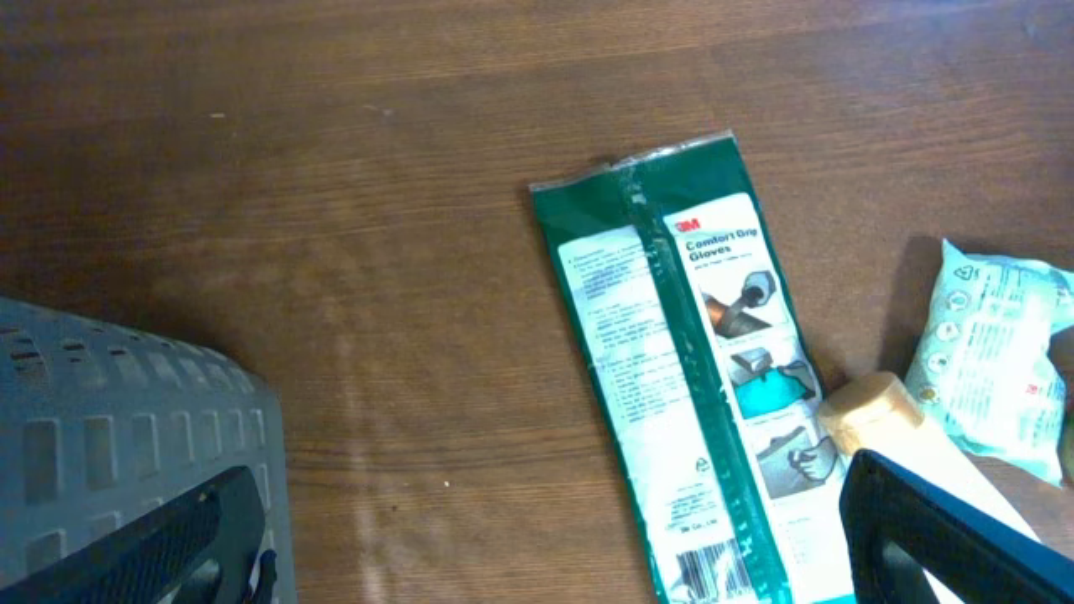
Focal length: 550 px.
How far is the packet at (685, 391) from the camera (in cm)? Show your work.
Real size ≈ 12.7 cm
Opposite edges: (606, 417), (806, 354)
Apparent size = sqrt((806 - 606)^2 + (417 - 354)^2) = 210 px
Depth = focal length * real size / apparent size = 550 * 12.7 / 210 = 33.3 cm
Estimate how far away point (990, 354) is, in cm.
30.1
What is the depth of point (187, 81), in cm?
40.2
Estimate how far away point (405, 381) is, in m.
0.358
